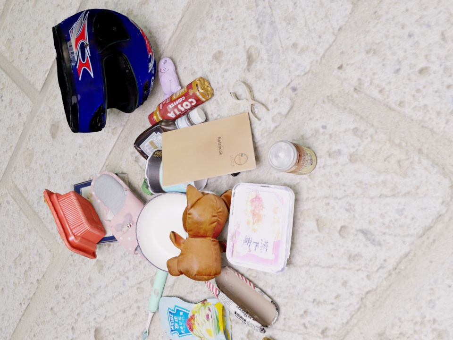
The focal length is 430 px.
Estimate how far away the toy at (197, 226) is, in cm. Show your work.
Edge pixels: (204, 192), (194, 280)
Physical size: about 19.0 cm
Size in pixels = sqrt((204 - 194)^2 + (280 - 192)^2) = 89 px
Distance from the camera = focal length * physical size / size in pixels = 430 * 19.0 / 89 = 91.8 cm
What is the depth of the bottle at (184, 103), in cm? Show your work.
Edge pixels: (149, 122), (210, 84)
Physical size: about 17.4 cm
Size in pixels = sqrt((210 - 149)^2 + (122 - 84)^2) = 72 px
Distance from the camera = focal length * physical size / size in pixels = 430 * 17.4 / 72 = 103.9 cm
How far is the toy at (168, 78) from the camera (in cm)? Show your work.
Edge pixels: (164, 57), (172, 94)
Physical size: about 9.6 cm
Size in pixels = sqrt((172 - 164)^2 + (94 - 57)^2) = 38 px
Distance from the camera = focal length * physical size / size in pixels = 430 * 9.6 / 38 = 108.6 cm
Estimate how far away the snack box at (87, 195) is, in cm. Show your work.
Edge pixels: (115, 173), (115, 241)
Physical size: about 18.9 cm
Size in pixels = 241 - 173 = 68 px
Distance from the camera = focal length * physical size / size in pixels = 430 * 18.9 / 68 = 119.5 cm
